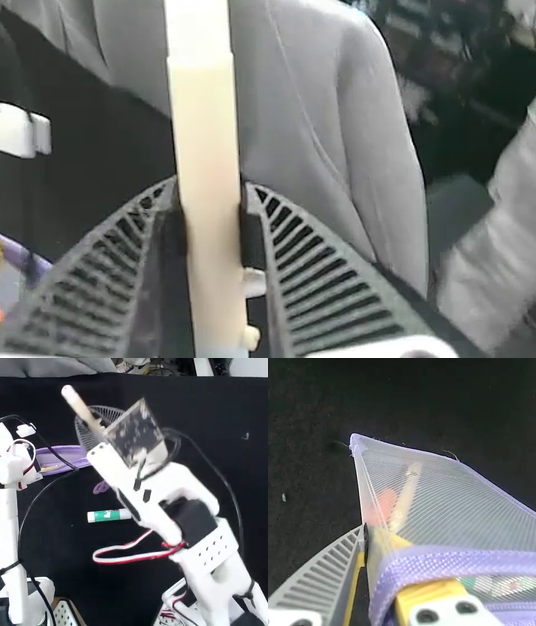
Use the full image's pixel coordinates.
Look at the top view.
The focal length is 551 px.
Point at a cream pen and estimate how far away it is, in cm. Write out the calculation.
Location: (200, 83)
Edges: (178, 187), (238, 182)
Apparent size = sqrt((238 - 178)^2 + (187 - 182)^2) = 60 px
Actual size ≈ 1.3 cm
Depth = focal length * actual size / apparent size = 551 * 1.3 / 60 = 11.9 cm
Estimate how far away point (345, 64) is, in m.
0.439
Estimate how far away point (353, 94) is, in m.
0.448
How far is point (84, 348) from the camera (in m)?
0.080
